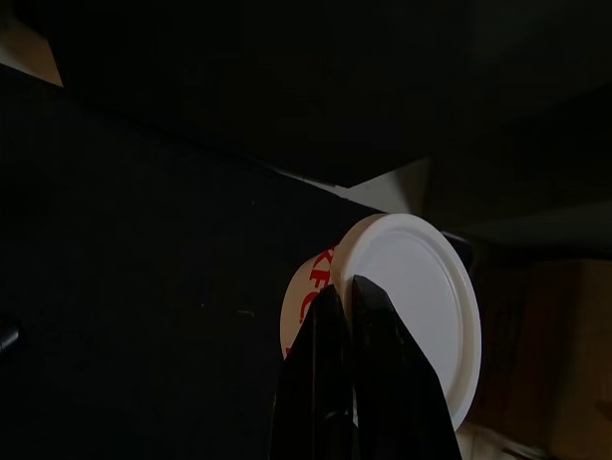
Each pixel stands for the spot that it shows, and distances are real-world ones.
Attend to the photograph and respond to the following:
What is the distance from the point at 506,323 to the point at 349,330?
0.885 m

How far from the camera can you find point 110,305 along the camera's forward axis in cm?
65.5

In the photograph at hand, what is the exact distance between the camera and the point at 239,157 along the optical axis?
2.565 feet

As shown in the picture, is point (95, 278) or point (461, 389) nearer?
point (461, 389)

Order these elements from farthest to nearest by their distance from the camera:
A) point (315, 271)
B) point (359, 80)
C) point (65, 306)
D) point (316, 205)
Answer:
1. point (316, 205)
2. point (65, 306)
3. point (359, 80)
4. point (315, 271)

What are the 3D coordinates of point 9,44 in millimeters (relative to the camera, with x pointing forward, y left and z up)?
(641, 472, 295)

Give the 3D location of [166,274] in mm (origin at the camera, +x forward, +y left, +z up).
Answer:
(695, 239, -77)

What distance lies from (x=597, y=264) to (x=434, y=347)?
0.827 meters

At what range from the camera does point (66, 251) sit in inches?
25.17

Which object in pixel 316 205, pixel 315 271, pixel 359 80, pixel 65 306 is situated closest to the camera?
pixel 315 271

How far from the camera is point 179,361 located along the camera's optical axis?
2.256 feet

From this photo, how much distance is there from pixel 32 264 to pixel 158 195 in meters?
0.217

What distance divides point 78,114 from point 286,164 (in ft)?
1.206

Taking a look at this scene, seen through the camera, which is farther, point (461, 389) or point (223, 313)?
point (223, 313)

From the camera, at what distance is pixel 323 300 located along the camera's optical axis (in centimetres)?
9.5

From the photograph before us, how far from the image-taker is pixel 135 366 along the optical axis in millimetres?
660

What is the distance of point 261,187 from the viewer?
79.1 centimetres

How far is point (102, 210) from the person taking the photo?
2.188 ft

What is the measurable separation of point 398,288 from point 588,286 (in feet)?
2.709

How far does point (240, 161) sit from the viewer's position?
781 mm

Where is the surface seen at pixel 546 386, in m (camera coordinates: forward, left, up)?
(0.766, -0.459, -0.298)

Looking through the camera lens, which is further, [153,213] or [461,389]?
[153,213]

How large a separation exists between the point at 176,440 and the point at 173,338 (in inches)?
6.55
